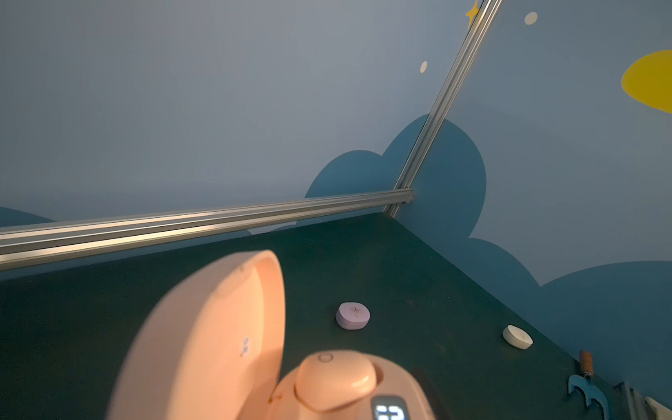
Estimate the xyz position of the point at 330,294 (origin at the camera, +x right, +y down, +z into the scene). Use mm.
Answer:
(-10, 150, 507)

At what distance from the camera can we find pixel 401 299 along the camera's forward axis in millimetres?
571

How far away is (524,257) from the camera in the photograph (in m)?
0.72

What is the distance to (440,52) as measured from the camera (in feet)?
2.31

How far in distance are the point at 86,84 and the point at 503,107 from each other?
819 millimetres

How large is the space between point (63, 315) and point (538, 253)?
930 millimetres

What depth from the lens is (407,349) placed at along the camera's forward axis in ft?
1.51

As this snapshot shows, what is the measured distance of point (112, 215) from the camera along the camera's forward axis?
38.5 cm

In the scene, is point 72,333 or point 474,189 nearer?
point 72,333

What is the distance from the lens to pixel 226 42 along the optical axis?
0.38 meters

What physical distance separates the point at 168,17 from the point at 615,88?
0.82m

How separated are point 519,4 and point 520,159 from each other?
33.9 centimetres

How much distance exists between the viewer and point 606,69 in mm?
593

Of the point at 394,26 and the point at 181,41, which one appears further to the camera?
the point at 394,26

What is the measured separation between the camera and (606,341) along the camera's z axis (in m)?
0.62

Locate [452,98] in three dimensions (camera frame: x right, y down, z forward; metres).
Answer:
(0.330, -0.290, 0.793)

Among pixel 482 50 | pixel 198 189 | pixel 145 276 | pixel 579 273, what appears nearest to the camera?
pixel 145 276

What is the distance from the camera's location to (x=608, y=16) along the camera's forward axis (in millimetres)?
586

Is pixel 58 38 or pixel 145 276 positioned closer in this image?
pixel 58 38

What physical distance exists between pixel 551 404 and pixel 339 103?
67.0 cm

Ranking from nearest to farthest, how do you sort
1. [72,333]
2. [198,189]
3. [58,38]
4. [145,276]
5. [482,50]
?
1. [58,38]
2. [72,333]
3. [145,276]
4. [198,189]
5. [482,50]

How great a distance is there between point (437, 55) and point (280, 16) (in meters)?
0.45

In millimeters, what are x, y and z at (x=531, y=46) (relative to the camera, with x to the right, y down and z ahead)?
(464, -359, 672)
